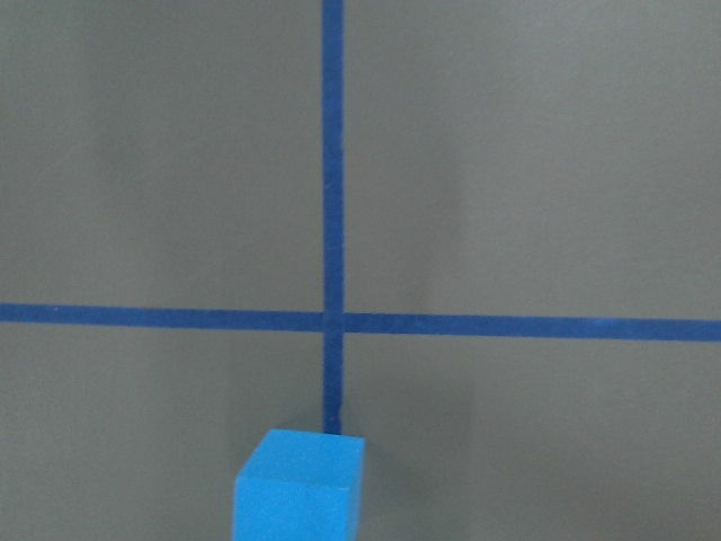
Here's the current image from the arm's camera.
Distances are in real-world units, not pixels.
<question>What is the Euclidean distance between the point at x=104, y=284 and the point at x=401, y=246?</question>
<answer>15.4 centimeters</answer>
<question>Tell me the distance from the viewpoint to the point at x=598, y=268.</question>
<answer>23.8 centimeters</answer>
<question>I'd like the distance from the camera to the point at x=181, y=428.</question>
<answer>27.2 centimeters</answer>
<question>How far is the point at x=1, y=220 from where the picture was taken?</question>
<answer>27.0 centimeters</answer>
